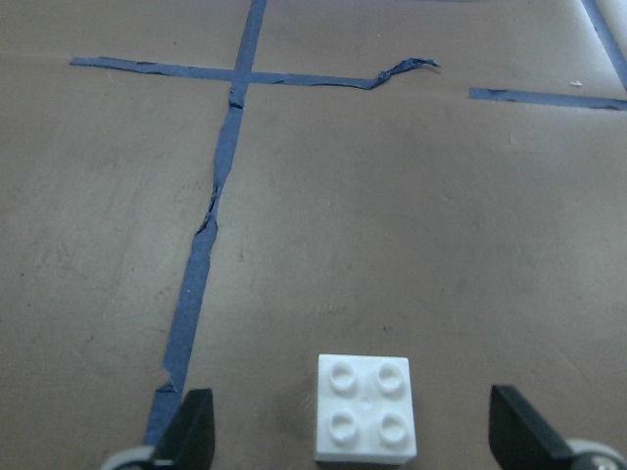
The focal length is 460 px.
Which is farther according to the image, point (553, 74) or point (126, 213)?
point (553, 74)

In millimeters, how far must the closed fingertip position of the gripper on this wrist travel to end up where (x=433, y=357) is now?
42

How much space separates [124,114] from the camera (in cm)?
24.8

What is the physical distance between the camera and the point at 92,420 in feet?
0.533

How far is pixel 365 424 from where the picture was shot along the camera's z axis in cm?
14.8

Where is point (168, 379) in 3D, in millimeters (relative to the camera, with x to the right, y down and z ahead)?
(-56, 54, 172)

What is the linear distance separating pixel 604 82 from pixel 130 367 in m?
0.309

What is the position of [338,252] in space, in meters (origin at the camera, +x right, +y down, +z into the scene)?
(0.010, 0.008, 0.206)

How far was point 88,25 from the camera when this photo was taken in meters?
0.290

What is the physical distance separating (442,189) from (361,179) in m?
0.041

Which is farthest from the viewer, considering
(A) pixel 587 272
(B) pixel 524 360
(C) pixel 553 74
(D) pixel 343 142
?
(C) pixel 553 74

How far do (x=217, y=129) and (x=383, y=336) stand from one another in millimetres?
140

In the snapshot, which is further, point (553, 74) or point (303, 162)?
point (553, 74)

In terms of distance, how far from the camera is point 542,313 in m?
0.194

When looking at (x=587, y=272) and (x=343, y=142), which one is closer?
(x=587, y=272)

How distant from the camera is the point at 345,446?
14.4cm

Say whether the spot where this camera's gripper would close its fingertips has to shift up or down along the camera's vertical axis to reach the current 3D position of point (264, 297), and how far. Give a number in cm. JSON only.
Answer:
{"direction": "up", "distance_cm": 3.1}

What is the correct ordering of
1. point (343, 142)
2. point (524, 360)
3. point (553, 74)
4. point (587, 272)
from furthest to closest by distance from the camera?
point (553, 74) → point (343, 142) → point (587, 272) → point (524, 360)

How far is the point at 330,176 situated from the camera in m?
0.230

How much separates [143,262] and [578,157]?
0.229 metres

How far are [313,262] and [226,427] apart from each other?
75 mm

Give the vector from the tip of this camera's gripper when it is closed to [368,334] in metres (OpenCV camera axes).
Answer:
(0.010, -0.017, 0.025)

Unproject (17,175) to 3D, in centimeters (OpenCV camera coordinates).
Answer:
(-14.6, -2.9, 22.1)

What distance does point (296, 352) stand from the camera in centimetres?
18.0

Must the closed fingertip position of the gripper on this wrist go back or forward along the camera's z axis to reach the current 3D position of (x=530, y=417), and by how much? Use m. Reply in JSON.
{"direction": "back", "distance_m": 0.037}

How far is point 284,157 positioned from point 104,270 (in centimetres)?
10.2

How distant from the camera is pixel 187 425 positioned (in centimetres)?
12.3
